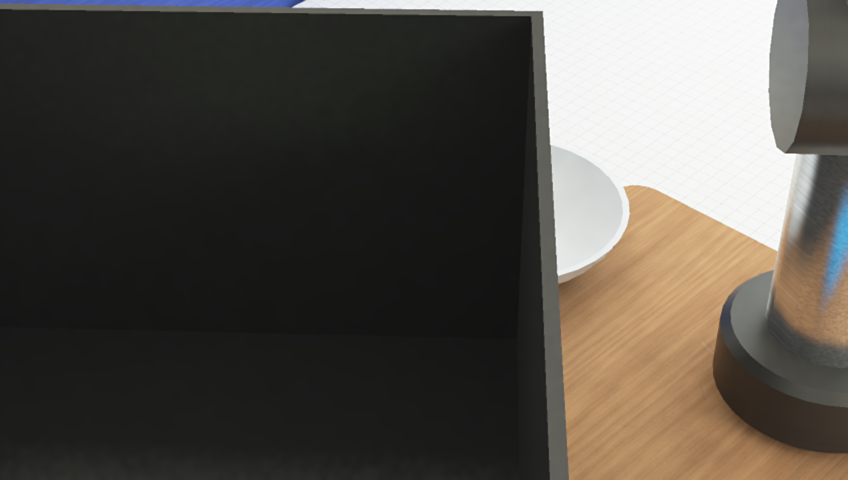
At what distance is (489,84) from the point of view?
54.6 centimetres

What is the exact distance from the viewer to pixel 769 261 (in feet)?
2.22

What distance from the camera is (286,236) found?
1.960 feet

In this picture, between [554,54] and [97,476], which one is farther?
[554,54]

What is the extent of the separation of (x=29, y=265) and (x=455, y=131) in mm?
206

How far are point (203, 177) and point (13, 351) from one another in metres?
0.13

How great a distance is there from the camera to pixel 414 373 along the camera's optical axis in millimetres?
611

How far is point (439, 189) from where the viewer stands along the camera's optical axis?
0.58 metres

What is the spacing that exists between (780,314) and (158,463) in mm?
268

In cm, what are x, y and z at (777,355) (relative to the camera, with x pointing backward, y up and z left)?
(-57.1, -4.8, -14.8)

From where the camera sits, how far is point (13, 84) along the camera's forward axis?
21.87 inches

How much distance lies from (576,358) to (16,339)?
259 mm

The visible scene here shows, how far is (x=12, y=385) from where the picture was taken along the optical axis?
0.61 meters

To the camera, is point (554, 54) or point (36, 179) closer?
point (36, 179)

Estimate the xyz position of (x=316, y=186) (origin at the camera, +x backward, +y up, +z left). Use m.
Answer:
(-0.580, 0.023, 0.046)

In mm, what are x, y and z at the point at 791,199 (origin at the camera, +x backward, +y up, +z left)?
(-546, 16, -148)

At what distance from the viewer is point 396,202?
0.58 metres

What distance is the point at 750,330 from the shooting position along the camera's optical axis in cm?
58.4

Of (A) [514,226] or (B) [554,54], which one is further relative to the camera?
(B) [554,54]

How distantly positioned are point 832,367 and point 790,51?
0.14 meters

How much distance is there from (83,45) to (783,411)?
1.057 feet
